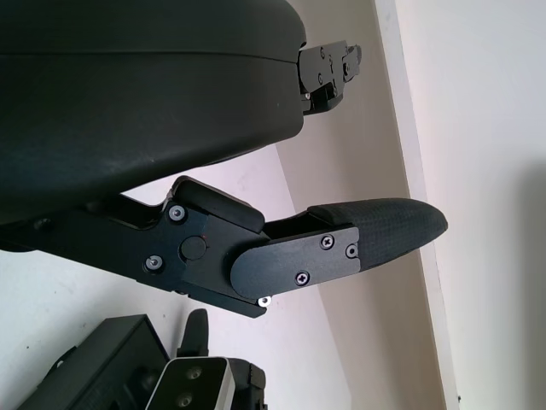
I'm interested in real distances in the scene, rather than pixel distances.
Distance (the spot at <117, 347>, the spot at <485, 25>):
45.5cm
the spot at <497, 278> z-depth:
48.0cm
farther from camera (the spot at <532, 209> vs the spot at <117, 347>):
the spot at <532, 209>
